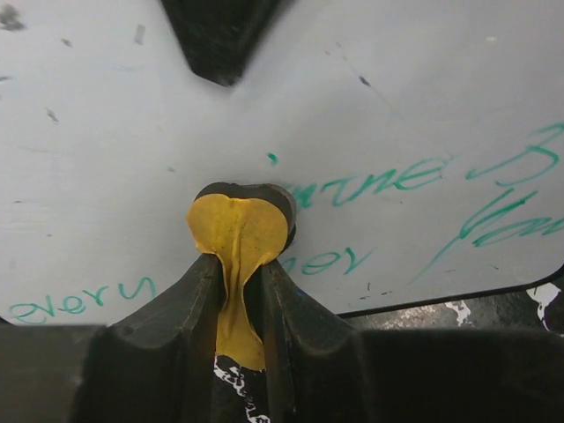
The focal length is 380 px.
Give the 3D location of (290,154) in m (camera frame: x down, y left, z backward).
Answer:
(-0.019, -0.002, -0.127)

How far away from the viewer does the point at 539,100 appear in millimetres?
122

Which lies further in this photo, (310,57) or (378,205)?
(378,205)

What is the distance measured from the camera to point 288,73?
105 mm

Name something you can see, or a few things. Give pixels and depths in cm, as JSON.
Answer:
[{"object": "small white green-scrawled whiteboard", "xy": [55, 159], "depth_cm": 11.7}]

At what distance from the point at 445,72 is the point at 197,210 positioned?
0.083m

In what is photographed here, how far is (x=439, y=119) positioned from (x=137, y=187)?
0.333 feet

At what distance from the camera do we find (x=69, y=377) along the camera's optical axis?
2.9cm

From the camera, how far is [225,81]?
0.104 meters

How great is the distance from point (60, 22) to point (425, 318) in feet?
0.704

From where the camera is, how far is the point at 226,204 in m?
0.122

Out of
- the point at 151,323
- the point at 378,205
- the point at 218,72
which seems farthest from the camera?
the point at 378,205

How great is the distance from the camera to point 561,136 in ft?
0.439

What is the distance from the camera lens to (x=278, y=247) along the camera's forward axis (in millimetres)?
123

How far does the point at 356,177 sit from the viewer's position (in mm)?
138

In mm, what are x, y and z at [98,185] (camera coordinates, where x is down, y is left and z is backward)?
(-9, 64, -128)

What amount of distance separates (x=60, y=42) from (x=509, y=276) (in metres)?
0.214

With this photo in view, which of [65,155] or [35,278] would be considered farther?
[35,278]
